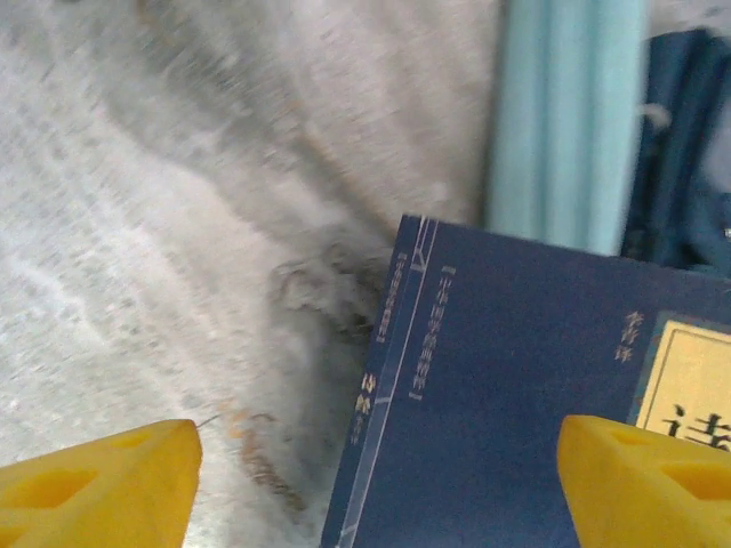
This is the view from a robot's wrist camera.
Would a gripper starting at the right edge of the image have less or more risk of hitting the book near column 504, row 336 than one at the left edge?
More.

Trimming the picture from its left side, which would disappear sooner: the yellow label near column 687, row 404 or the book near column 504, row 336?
The book.

